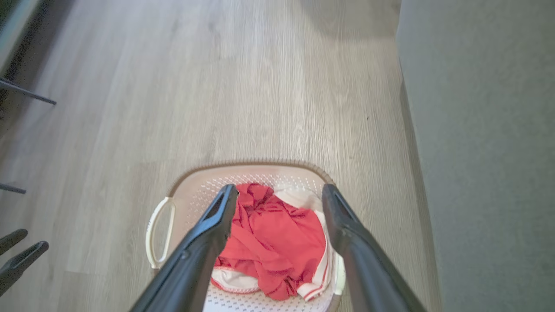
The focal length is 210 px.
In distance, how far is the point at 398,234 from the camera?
372mm

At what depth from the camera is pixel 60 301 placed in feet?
1.81

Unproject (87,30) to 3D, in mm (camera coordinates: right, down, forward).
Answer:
(-957, -627, 1039)

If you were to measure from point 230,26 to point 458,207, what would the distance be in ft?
2.47

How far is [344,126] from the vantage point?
464mm

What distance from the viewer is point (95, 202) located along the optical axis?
63.4 centimetres

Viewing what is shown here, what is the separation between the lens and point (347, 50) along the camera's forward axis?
1.714 feet

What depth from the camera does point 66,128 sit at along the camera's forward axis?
81.9 centimetres

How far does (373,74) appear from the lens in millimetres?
480

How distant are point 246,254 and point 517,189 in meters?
0.33

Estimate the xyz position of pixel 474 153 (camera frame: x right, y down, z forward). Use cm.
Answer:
(16.9, -0.1, 17.9)

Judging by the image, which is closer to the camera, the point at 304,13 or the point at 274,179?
the point at 274,179

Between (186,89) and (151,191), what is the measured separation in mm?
320

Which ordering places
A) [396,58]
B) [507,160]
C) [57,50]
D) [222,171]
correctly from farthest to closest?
[57,50] → [396,58] → [222,171] → [507,160]

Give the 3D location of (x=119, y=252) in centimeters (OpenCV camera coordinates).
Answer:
(-40.1, 25.1, 53.4)

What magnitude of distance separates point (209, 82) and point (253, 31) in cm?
20.6

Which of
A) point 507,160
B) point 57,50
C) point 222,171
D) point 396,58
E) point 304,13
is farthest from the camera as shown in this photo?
point 57,50

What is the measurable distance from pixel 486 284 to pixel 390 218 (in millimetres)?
212

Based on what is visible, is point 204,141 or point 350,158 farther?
point 204,141

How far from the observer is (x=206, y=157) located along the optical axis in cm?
55.3

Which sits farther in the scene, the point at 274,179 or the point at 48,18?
the point at 48,18

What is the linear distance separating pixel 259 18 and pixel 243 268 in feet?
2.25

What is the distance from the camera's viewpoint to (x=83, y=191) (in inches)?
26.34
